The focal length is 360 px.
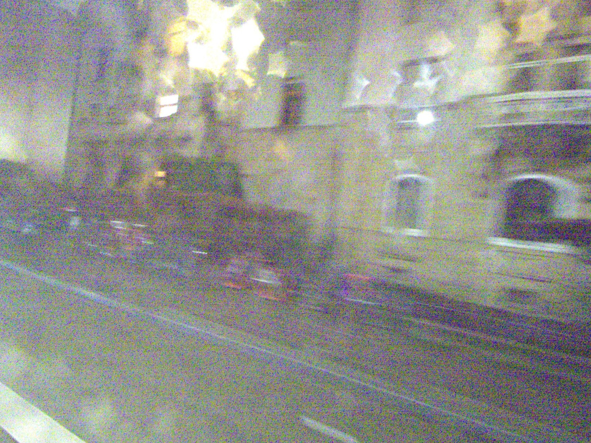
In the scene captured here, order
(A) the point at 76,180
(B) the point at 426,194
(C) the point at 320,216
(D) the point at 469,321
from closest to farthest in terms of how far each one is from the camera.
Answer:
(D) the point at 469,321 < (B) the point at 426,194 < (C) the point at 320,216 < (A) the point at 76,180

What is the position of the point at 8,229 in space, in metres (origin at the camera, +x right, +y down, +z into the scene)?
(-10.86, 0.30, 13.94)

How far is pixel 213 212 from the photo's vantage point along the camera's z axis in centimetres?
837

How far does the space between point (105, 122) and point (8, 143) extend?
17.3 metres

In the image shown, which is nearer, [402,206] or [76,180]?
[402,206]

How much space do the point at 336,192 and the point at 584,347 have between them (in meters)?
8.95

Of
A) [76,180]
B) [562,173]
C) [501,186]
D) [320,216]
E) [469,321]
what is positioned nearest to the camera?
[469,321]

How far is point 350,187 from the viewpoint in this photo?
12840mm

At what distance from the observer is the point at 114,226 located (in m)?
10.5

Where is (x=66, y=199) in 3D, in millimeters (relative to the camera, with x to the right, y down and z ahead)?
(-8478, -795, 13664)

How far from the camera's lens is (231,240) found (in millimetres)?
8765

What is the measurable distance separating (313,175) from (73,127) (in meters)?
18.8

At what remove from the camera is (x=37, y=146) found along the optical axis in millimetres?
28290

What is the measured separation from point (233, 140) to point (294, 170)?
318 centimetres

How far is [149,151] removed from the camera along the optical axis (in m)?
16.3

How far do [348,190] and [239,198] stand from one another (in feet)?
14.0

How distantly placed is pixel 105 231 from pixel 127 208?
95 cm

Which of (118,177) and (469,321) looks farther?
(118,177)

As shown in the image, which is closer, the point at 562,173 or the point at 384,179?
the point at 562,173

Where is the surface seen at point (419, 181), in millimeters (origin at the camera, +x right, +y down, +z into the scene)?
(4278, -1317, 12502)

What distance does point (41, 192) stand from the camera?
13.0 metres

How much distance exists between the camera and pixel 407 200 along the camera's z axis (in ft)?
41.5

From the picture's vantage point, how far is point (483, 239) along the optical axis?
34.0 ft
